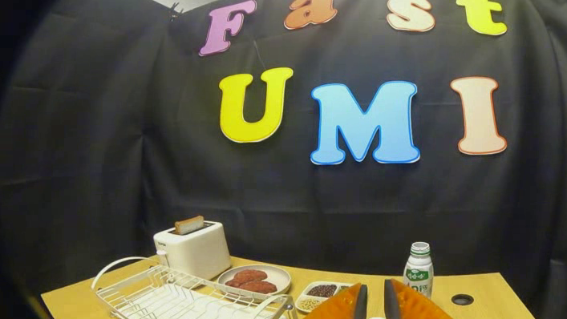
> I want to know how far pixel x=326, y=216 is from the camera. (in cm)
It's 80.8 cm away.
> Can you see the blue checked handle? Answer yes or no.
No.
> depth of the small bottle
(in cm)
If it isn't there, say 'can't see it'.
Roughly 39.0 cm.
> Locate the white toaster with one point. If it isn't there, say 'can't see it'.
x=192, y=248
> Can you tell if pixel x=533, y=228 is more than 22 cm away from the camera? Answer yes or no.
Yes.
